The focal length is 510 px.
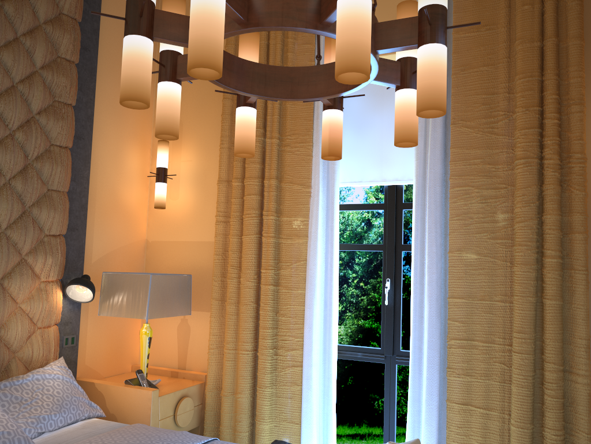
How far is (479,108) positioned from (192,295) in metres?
2.47

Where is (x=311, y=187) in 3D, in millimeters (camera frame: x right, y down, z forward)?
(110, -317, 3546)

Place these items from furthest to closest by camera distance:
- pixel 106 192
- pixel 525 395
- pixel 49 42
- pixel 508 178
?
pixel 106 192 → pixel 49 42 → pixel 508 178 → pixel 525 395

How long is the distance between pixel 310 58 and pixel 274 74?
1750 mm

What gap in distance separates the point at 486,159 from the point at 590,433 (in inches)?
63.4

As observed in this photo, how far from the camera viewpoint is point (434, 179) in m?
3.22

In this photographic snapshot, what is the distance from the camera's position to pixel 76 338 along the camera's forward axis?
3.51m

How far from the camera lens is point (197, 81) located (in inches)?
165

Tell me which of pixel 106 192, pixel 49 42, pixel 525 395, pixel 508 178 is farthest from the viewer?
pixel 106 192

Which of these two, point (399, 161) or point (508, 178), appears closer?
point (508, 178)

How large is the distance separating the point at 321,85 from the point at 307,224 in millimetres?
1638

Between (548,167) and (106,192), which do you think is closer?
(548,167)

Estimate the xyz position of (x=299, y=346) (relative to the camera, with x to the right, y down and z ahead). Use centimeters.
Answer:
(3, 77, 348)

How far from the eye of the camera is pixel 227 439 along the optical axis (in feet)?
11.7

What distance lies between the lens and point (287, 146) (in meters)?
3.62

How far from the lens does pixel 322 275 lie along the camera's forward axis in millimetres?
3512

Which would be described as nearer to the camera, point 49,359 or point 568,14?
point 568,14

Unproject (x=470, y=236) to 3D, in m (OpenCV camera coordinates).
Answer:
(1.06, 0.02, 3.10)

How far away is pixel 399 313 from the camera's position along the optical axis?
3.63 meters

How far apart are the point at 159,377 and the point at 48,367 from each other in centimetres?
95

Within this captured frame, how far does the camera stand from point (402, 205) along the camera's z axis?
369cm

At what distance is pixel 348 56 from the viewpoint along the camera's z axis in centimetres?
123

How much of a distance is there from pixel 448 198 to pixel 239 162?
148 centimetres
